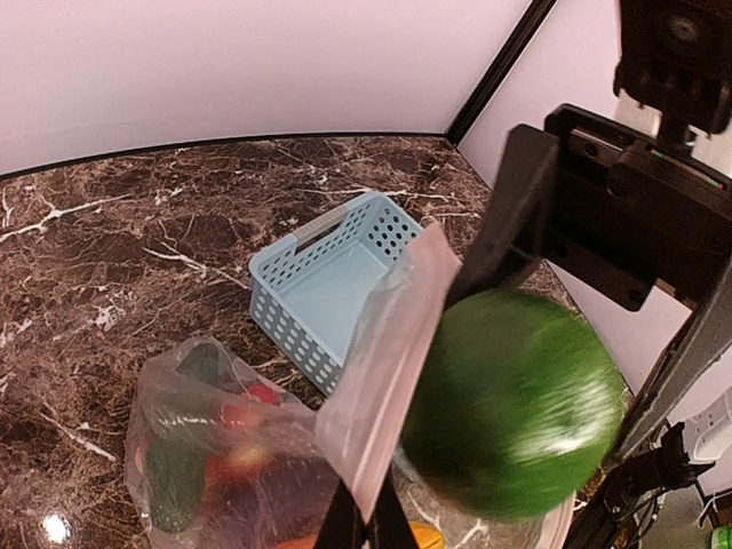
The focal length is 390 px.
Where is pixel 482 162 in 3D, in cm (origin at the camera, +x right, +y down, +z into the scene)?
(28.7, -25.8, 84.1)

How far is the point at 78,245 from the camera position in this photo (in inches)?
14.34

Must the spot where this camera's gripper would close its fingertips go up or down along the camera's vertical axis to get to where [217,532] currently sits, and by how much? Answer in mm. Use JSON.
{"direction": "down", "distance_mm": 143}

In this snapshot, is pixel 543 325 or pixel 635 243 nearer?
pixel 543 325

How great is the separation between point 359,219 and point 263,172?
0.556 ft

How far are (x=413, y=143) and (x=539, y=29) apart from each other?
377 millimetres

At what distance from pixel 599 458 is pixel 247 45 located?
0.56 meters

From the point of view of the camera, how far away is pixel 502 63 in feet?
2.31

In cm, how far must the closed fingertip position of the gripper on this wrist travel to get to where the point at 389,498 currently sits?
2.0

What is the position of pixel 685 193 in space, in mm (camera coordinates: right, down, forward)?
(104, -26, 92)

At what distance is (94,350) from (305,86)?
0.48 meters

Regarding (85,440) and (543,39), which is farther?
(543,39)

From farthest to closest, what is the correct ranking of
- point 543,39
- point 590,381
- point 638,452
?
point 543,39, point 638,452, point 590,381

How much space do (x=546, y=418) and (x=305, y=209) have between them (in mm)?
476

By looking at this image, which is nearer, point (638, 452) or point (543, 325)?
point (543, 325)

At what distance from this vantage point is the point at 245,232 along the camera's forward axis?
0.46 metres

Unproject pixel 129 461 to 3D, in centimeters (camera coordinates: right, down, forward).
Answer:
(-19.0, 15.6, 26.7)

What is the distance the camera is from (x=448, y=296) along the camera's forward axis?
119 millimetres

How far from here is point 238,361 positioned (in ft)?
1.19

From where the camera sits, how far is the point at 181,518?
0.24m

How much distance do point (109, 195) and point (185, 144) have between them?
146 millimetres

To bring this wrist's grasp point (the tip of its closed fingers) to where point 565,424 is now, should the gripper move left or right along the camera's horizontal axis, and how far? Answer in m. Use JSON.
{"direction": "right", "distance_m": 0.047}

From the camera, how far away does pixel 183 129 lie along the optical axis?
516 mm

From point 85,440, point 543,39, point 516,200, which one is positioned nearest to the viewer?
point 516,200

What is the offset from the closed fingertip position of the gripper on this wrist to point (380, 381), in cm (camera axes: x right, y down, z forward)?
(0.3, -2.8, 0.1)

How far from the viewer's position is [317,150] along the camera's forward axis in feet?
2.01

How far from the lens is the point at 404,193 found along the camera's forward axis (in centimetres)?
63.3
